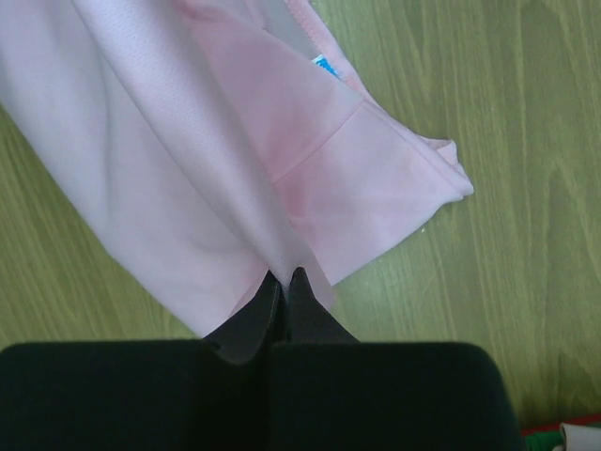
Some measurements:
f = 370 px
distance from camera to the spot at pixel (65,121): 18.8 centimetres
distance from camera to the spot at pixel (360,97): 23.2 centimetres
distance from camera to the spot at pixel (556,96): 22.9 centimetres
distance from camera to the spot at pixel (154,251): 20.6 centimetres
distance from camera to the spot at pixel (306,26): 22.6 centimetres
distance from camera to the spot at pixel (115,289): 27.1 centimetres
